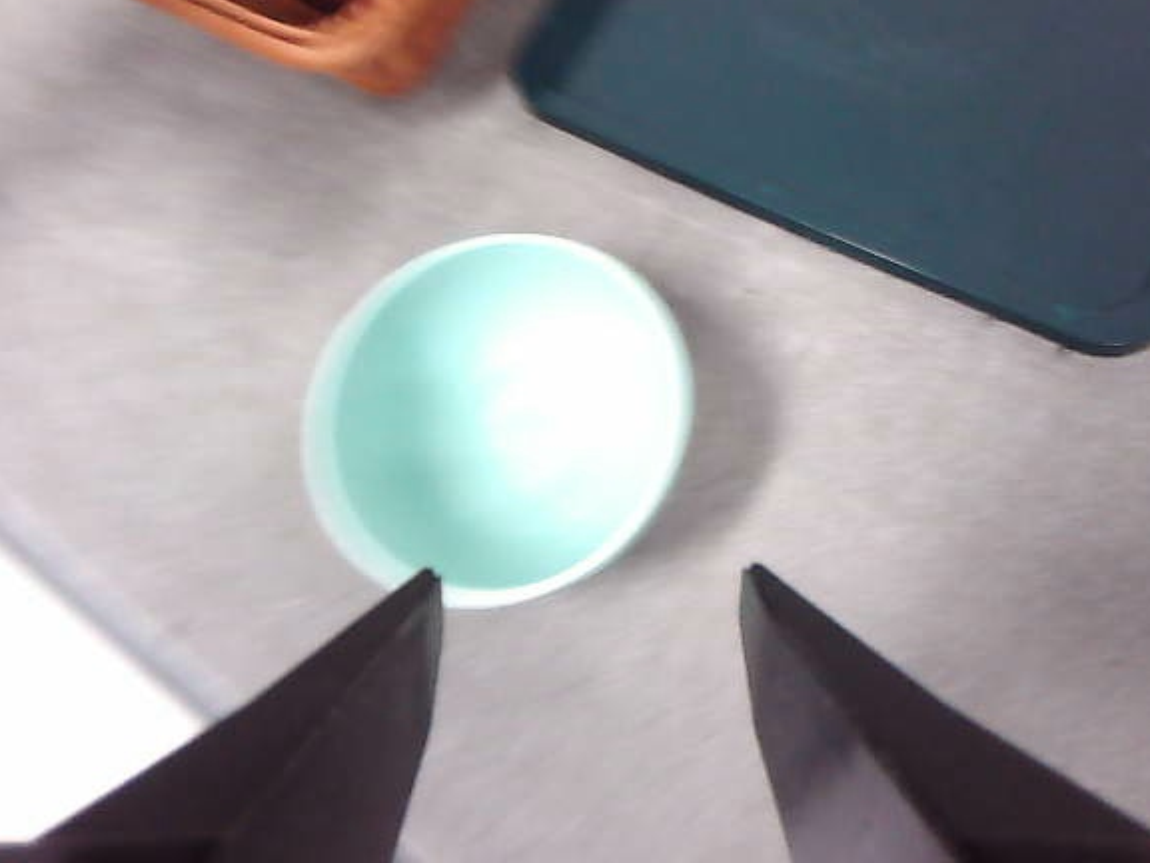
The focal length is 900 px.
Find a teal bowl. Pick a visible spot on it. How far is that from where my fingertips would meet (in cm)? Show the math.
Where the fingertips would meet: pixel (594, 597), depth: about 12.3 cm
Teal bowl: pixel (498, 404), depth: about 33.4 cm
Ahead = object depth - fingertip depth = 33.4 - 12.3 = 21.1 cm
Right of the fingertips: about -3.4 cm
Down from the fingertips: about -2.1 cm
Distance = sqrt(ahead^2 + right^2 + down^2) = sqrt(21.1^2 + (-3.4)^2 + (-2.1)^2) = 21.5 cm
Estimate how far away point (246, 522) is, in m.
0.343
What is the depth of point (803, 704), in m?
0.094
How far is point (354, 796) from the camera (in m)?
0.089
